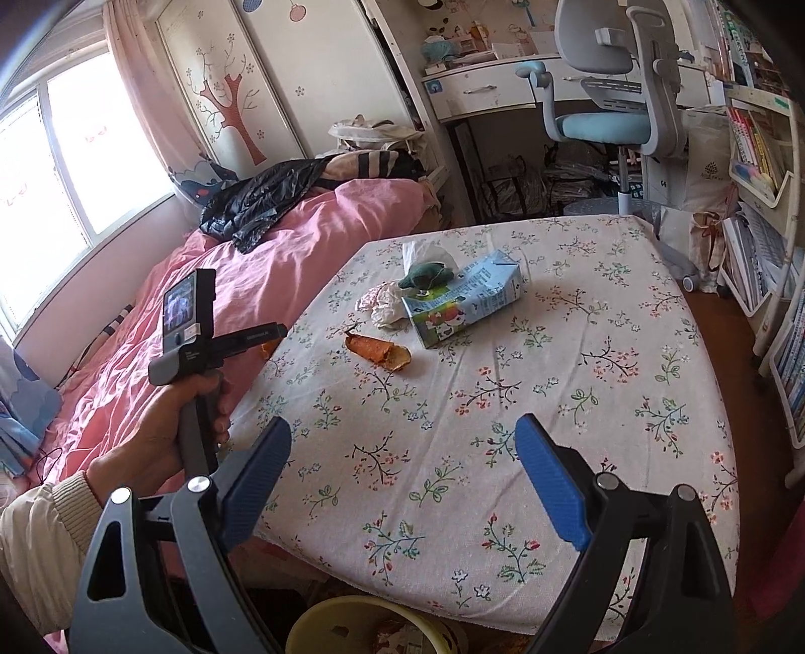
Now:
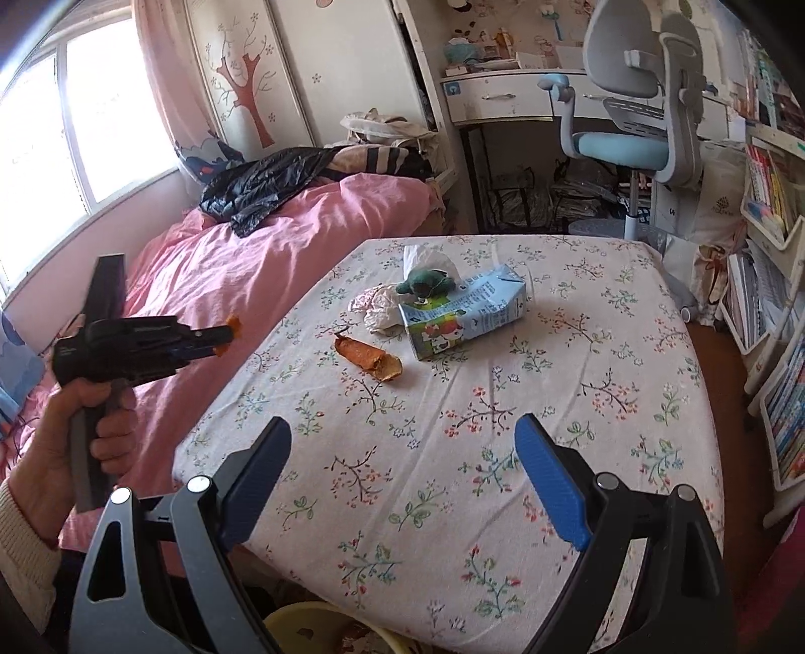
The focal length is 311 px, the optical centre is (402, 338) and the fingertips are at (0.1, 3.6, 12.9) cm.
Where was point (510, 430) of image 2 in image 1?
[517, 403]
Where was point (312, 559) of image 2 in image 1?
[339, 543]
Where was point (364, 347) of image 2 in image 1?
[373, 342]
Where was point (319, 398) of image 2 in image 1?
[335, 393]
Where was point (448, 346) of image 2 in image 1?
[452, 332]
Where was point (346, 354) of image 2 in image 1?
[357, 350]
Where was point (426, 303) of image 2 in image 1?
[428, 294]
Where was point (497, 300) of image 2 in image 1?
[494, 284]
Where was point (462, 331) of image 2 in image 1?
[464, 317]
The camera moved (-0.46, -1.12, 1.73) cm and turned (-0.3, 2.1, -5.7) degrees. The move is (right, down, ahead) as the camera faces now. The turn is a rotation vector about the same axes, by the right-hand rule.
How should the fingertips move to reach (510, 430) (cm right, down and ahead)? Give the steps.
Same point in image 1: (517, 403)
Lens distortion: too large to triangulate
Depth by eye: about 22.2 cm
Right of the camera: about 8.4 cm
Down from the camera: about 7.1 cm
Offset = (right, down, depth) - fingertips = (8.4, 7.1, 22.2) - (0.1, 3.6, 12.9) = (8.3, 3.5, 9.3) cm
Between the fingers? no
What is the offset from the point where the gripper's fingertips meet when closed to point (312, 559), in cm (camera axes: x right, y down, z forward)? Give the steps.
Same point in image 1: (339, 543)
Lens distortion: too large to triangulate
Depth by eye: about 17.2 cm
Right of the camera: about -6.4 cm
Down from the camera: about 15.7 cm
Offset = (right, down, depth) - fingertips = (-6.4, 15.7, 17.2) - (0.1, 3.6, 12.9) = (-6.5, 12.1, 4.3) cm
Between the fingers? no
